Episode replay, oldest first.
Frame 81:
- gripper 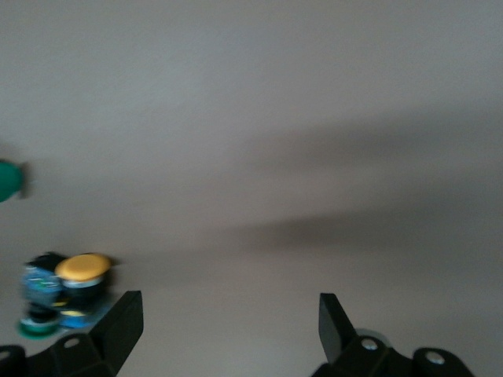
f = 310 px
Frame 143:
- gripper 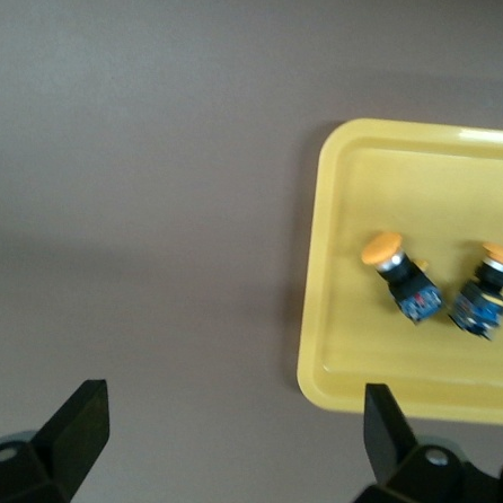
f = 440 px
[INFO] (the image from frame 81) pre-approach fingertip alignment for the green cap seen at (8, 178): 8.2 inches left; 2.2 inches up
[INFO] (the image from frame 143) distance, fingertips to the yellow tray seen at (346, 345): 10.9 inches
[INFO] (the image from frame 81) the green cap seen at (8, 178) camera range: 10.6 inches
